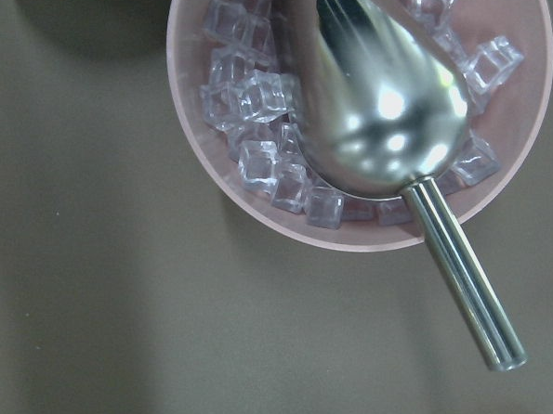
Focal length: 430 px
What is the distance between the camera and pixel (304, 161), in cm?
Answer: 25.2 cm
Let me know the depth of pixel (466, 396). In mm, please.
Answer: 335 mm
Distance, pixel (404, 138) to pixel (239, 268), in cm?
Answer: 16.0 cm
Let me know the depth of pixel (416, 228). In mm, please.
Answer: 234 mm
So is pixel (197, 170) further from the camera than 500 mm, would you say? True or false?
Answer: false
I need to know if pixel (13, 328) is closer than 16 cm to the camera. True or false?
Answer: false
